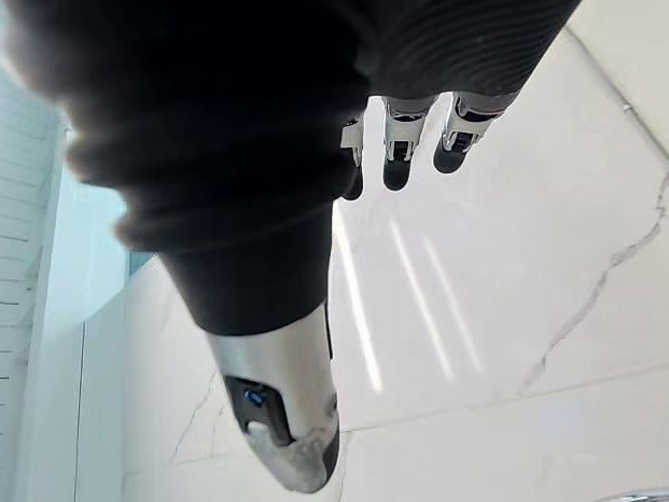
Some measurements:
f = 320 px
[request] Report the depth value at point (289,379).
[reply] ~0.068 meters
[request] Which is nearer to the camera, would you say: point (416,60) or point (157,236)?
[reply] Point (157,236)
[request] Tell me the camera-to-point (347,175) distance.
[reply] ~0.065 meters
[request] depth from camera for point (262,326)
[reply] ~0.063 meters
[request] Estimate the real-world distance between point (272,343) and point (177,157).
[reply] ~0.038 meters
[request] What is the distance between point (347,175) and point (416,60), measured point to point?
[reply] ~0.039 meters
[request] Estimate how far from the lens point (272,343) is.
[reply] ~0.064 meters
